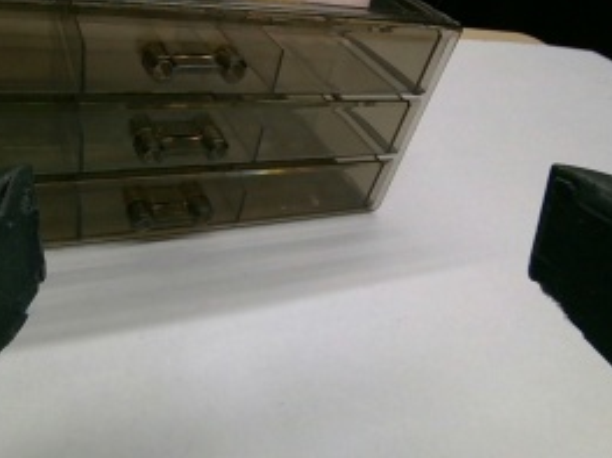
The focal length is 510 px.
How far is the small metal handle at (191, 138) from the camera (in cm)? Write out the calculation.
Physical size: about 3.4 cm
Opposite edges: (133, 138), (224, 138)
Apparent size = 224 - 133 = 91 px
Distance = focal length * physical size / apparent size = 510 * 3.4 / 91 = 19.1 cm
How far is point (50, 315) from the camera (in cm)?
18.2
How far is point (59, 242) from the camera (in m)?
0.206
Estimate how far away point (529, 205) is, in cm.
31.3
